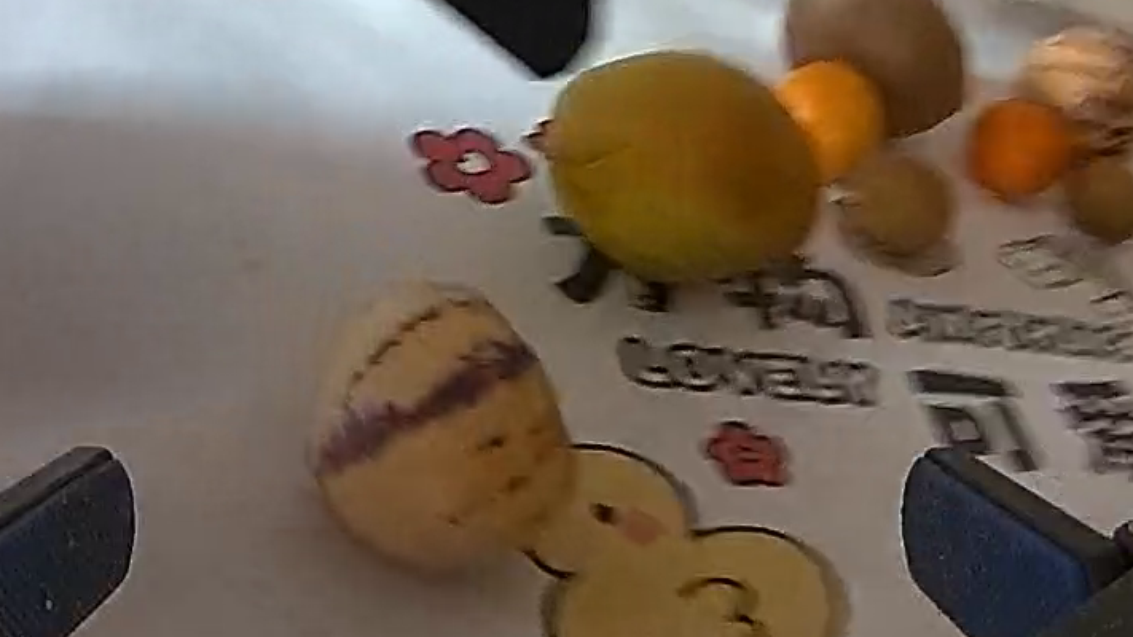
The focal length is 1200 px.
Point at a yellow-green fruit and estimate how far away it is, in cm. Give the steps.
Location: (689, 168)
Endpoints: (556, 204), (804, 132)
Size in the image = √((804 - 556)² + (204 - 132)²) = 258 px
Real size ≈ 6.0 cm
Depth = focal length · real size / size in the image = 1200 · 6.0 / 258 = 27.9 cm
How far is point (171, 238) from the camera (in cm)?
25.8
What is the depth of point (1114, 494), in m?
0.265
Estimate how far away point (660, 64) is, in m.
0.276
